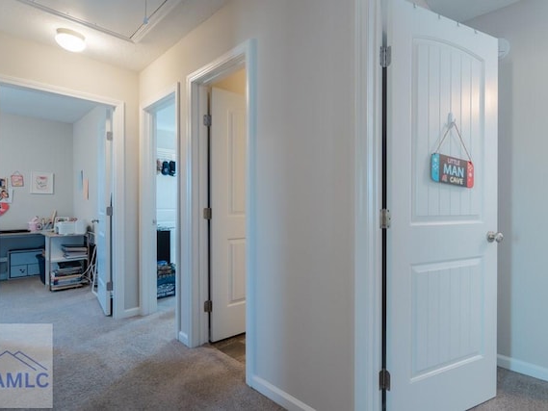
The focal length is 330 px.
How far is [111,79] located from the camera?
3.06 m

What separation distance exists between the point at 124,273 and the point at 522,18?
3663 millimetres

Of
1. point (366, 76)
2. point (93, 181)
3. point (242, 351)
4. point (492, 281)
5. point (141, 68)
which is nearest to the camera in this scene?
point (366, 76)

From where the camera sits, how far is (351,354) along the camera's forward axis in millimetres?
1462

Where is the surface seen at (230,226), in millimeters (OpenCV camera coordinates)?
(-349, 171, 2636)

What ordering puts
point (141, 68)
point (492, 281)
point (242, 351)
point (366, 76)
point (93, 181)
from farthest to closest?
point (93, 181), point (141, 68), point (242, 351), point (492, 281), point (366, 76)

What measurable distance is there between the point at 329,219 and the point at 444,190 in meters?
0.59

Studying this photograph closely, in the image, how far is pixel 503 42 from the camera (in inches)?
83.7

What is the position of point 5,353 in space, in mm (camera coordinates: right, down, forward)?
(-1937, 1069, 2360)

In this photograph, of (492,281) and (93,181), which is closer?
(492,281)

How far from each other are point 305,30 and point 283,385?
6.17 ft

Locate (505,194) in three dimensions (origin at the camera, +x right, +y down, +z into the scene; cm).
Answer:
(152, -7, 216)

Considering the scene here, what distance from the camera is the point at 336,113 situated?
5.03 ft

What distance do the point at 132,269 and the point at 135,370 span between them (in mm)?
1223

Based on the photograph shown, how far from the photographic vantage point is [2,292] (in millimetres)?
4038

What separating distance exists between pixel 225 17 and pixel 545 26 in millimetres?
1989

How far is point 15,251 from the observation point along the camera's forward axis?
4.78m

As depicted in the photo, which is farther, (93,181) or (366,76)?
(93,181)

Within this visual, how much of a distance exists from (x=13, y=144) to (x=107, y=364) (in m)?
4.32

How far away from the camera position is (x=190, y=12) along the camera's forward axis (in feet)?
7.34

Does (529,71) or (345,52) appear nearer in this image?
(345,52)

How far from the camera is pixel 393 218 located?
146 centimetres

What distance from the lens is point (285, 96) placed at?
178 cm
